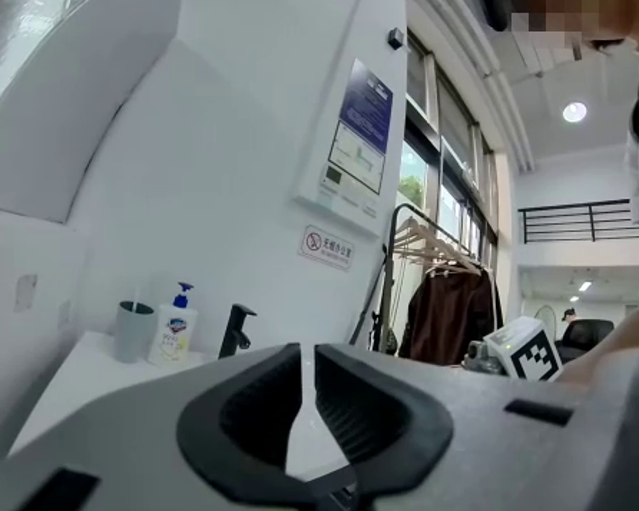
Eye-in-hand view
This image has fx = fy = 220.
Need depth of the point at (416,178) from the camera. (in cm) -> Around 196.0 cm.
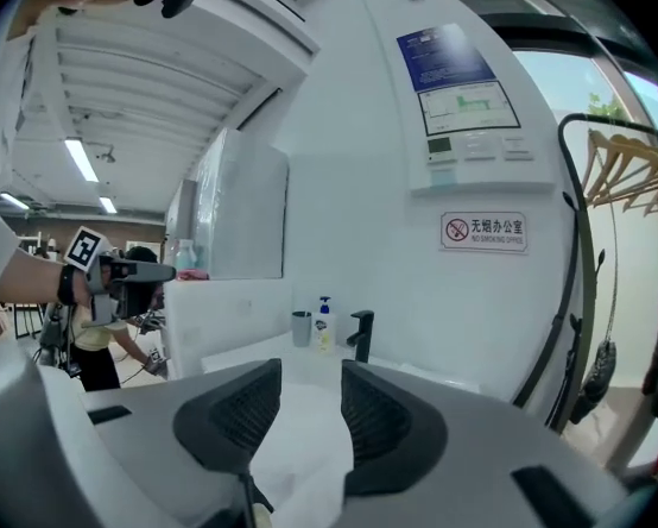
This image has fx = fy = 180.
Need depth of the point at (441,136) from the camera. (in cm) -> Around 44.7 cm.
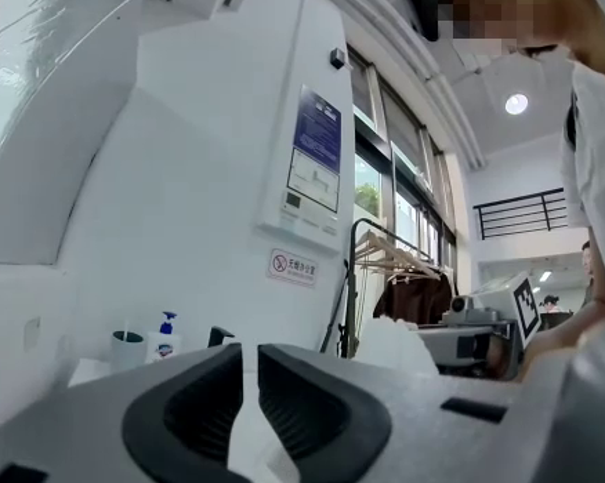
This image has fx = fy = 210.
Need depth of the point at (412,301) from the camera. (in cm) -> Around 137.3 cm.
